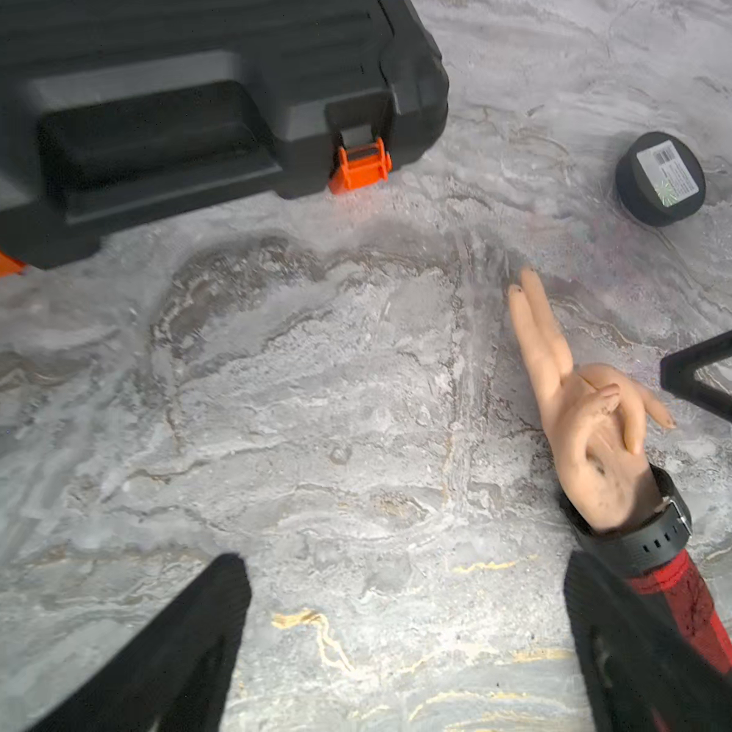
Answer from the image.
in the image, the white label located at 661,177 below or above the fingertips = above
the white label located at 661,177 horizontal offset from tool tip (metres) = right 0.23
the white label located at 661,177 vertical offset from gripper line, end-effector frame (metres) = up 0.05
